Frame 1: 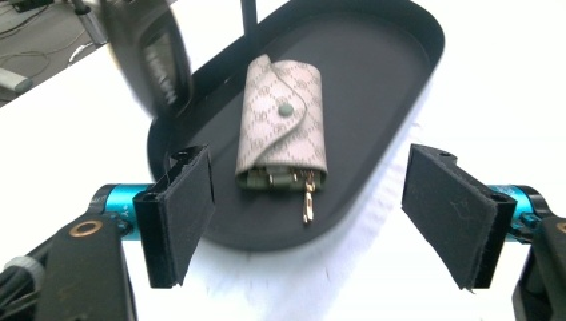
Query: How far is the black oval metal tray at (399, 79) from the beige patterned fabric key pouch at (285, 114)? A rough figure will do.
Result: 0.13m
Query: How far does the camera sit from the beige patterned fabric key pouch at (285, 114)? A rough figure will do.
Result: 0.19m
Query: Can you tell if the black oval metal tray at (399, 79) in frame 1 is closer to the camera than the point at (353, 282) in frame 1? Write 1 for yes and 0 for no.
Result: 0
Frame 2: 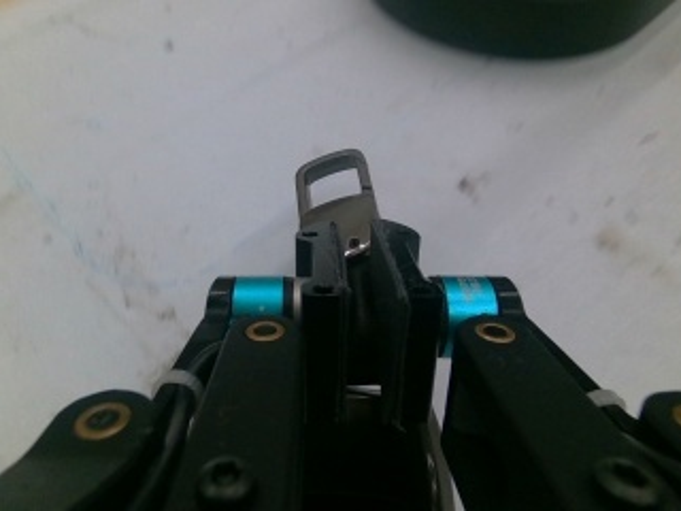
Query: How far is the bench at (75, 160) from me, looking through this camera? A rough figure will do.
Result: 0.18m
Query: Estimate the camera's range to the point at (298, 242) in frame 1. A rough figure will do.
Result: 0.17m
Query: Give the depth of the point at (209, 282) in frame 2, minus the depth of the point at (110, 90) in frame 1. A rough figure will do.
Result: -0.11m
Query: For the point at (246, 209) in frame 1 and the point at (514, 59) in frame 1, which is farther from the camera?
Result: The point at (514, 59) in frame 1
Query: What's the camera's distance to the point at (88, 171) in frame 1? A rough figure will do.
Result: 0.21m
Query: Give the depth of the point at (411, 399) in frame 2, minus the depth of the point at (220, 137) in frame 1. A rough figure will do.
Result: -0.13m
